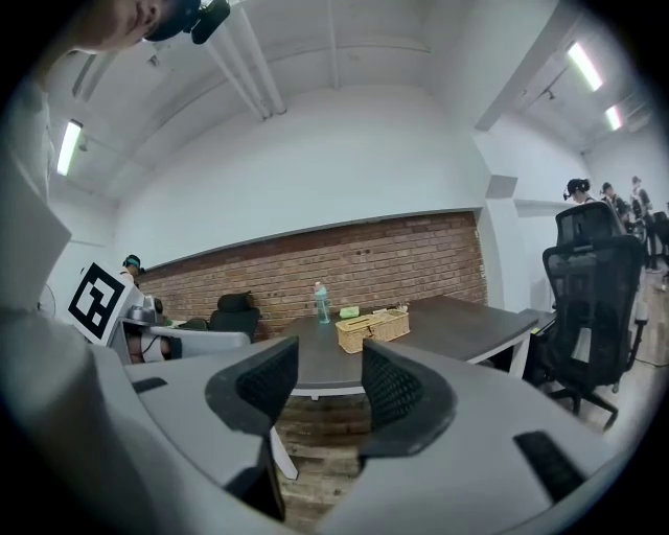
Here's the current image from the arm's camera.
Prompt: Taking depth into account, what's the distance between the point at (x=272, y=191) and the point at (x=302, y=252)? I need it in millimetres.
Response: 563 millimetres

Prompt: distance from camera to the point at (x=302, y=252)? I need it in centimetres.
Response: 127 centimetres

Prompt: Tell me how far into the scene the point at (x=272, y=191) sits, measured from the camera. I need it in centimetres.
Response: 118 centimetres

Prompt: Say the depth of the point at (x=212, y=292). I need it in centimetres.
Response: 135 centimetres

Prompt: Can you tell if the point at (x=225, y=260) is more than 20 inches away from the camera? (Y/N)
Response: Y

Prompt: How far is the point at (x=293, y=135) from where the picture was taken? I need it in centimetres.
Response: 120 centimetres

